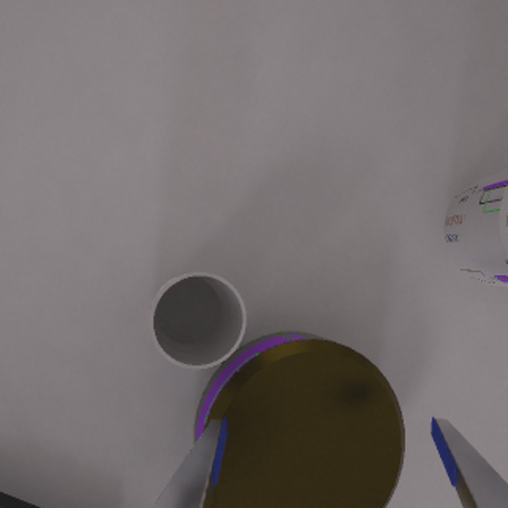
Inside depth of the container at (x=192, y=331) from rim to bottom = 4.3 centimetres
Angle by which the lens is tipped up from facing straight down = 13°
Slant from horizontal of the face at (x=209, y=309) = 0°
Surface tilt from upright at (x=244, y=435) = 90°
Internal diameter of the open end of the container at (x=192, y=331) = 3.1 centimetres
